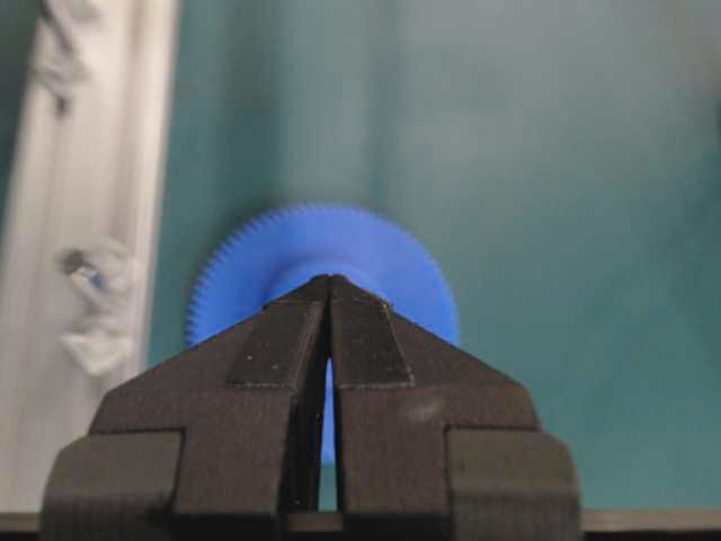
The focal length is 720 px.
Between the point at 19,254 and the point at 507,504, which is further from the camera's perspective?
the point at 19,254

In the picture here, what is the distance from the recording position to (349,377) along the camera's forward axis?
10.1 cm

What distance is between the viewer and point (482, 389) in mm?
94

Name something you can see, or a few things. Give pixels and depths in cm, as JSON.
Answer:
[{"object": "gear", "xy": [249, 266], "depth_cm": 34.2}]

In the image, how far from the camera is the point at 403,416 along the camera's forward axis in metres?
0.090

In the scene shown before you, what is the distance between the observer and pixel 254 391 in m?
0.097

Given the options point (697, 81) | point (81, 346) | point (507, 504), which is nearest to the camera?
point (507, 504)

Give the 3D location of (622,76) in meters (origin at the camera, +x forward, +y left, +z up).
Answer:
(0.437, -0.168, 0.116)

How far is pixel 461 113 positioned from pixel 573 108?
6.9cm

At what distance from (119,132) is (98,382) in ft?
0.395

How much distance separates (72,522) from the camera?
0.078m

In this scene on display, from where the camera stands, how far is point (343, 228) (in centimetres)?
35.5

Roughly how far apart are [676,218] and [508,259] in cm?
10.6

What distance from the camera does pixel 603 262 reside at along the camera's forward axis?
375 millimetres

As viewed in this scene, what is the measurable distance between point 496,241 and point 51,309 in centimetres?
21.8

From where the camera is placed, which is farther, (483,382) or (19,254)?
(19,254)

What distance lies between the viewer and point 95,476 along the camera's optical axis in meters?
0.088

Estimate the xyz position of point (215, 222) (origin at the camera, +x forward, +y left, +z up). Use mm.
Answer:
(356, 65, 21)
